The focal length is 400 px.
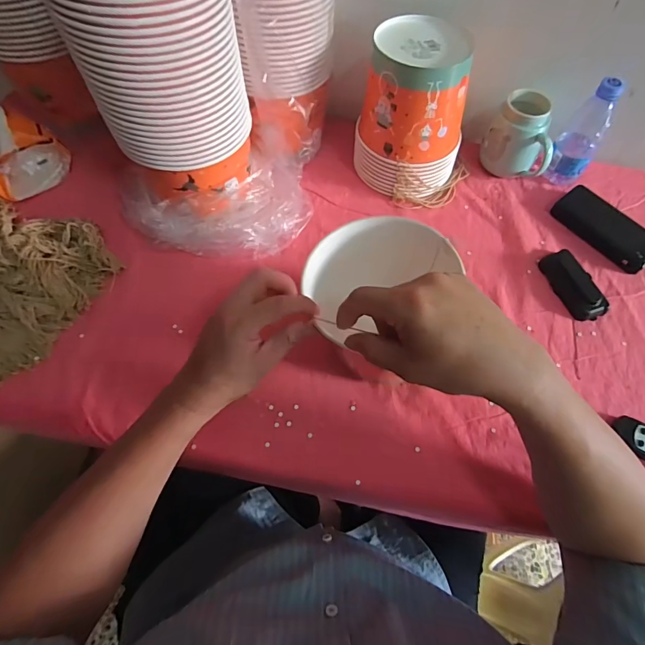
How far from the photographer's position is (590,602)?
310mm

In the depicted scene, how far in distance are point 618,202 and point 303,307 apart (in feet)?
1.969

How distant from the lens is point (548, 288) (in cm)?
54.3

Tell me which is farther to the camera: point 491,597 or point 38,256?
point 491,597

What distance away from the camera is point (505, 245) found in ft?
1.902

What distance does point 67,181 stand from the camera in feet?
2.164

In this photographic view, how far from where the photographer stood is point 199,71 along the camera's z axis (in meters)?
0.458

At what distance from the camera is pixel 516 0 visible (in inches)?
20.84

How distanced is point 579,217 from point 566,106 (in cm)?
16.8

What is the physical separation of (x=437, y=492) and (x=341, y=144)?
56.0 cm

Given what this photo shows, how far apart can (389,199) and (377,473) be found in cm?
41.2

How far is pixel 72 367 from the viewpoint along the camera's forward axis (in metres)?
0.527

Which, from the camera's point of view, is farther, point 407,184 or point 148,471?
point 407,184

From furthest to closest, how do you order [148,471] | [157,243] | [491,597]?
[491,597] > [157,243] > [148,471]

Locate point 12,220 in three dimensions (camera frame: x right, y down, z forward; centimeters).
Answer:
(-42.9, -14.5, 59.6)

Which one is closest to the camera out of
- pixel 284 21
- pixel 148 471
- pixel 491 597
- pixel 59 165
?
pixel 148 471

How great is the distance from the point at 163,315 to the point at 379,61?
1.433 feet

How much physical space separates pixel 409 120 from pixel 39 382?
57.2 centimetres

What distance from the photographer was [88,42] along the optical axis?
39.3 centimetres

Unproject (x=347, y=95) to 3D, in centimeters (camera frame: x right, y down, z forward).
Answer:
(4.5, -38.4, 65.8)

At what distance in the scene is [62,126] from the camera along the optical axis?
2.361 ft

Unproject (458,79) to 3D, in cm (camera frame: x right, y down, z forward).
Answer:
(17.8, -31.8, 49.4)
